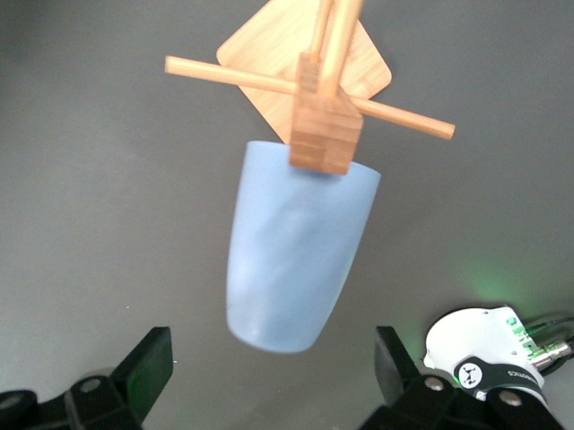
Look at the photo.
Please report the distance between the lens and the cup at pixel (x=296, y=246).
Roughly 0.173 metres from the viewpoint.
Guess how far point (x=345, y=72) is from the lens.
Estimated at 0.431 metres.
Can you see whether point (x=326, y=365) or point (x=207, y=127) is farther from the camera?
Point (x=326, y=365), I'd say.
please estimate depth for point (x=311, y=360)
I'd say 0.679 metres.
